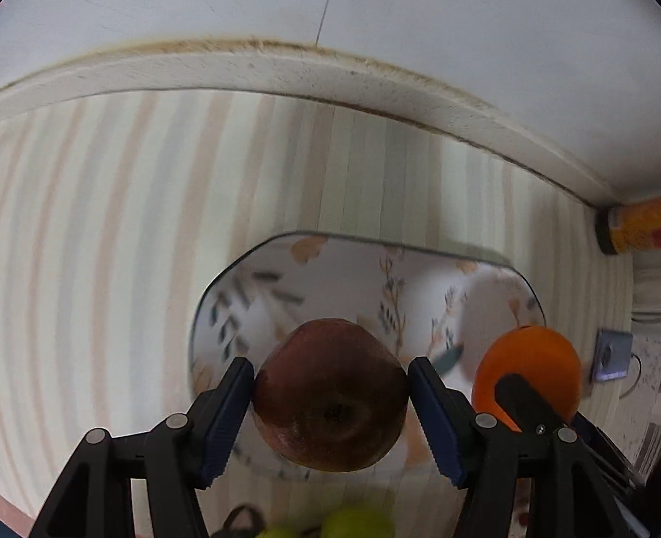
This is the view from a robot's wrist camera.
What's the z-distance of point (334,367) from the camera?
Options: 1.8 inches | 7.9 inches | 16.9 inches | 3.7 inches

3.7 inches

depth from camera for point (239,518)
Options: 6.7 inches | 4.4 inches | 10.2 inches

6.7 inches

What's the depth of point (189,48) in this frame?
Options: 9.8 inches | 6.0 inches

6.0 inches

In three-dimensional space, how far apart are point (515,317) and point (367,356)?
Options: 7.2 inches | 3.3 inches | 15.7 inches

7.2 inches

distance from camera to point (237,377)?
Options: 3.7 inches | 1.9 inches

3.7 inches

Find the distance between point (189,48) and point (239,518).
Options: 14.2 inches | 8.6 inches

14.2 inches

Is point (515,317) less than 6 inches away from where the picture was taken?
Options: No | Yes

No

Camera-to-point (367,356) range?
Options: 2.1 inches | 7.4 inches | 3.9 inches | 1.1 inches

3.9 inches

